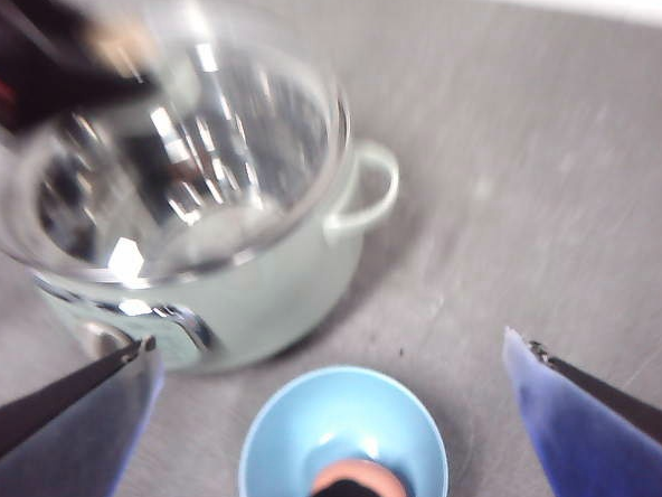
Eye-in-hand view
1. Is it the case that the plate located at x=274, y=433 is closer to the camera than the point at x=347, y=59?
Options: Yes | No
Yes
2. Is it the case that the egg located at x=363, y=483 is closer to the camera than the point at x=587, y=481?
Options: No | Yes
No
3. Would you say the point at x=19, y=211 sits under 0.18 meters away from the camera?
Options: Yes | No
No
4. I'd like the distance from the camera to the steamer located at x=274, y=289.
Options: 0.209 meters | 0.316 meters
0.316 meters
